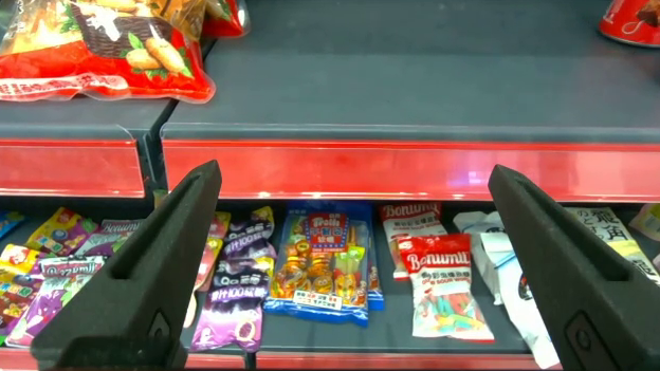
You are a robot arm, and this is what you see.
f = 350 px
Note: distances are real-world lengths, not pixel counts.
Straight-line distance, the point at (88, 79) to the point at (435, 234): 53.3 cm.
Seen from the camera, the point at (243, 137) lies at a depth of 22.1 cm.
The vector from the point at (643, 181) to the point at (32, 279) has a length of 84.6 cm.
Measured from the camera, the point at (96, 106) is 24.1 cm away.
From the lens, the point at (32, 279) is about 60.3 cm away.
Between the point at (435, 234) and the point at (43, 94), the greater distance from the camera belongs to the point at (435, 234).
